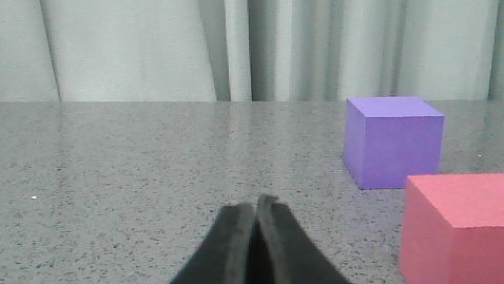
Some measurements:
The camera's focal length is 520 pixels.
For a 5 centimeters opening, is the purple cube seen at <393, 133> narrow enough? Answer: No.
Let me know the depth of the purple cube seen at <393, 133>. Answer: 39.4 centimeters.
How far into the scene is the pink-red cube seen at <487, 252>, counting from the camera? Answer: 23.5 centimeters.
